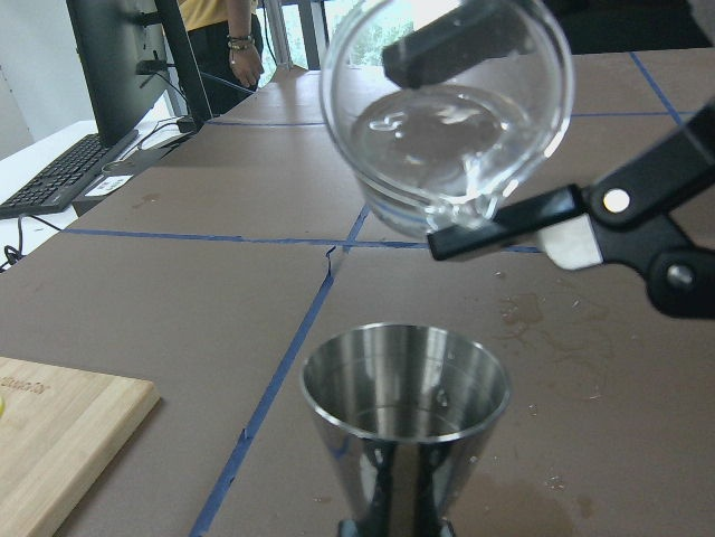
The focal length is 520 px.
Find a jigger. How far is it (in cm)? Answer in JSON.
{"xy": [408, 399], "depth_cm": 14.4}
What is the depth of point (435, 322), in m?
0.444
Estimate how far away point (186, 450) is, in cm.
36.4
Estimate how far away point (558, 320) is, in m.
0.429
